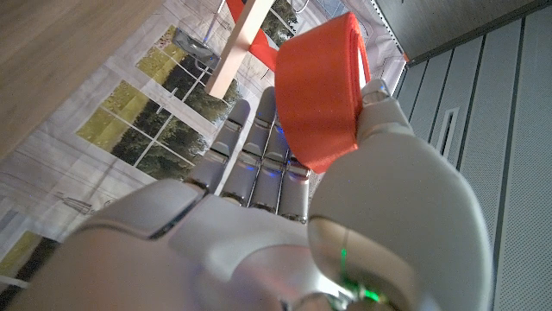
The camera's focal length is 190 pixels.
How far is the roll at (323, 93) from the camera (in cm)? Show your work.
Real span ~ 4.3 cm
Edges: (276, 101), (361, 88)
Apparent span = sqrt((361 - 276)**2 + (101 - 88)**2) = 86 px
Distance = focal length * real span / apparent span = 190 * 4.3 / 86 = 9.5 cm
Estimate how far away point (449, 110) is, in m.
1.453
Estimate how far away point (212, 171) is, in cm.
11.0
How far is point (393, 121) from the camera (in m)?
0.079
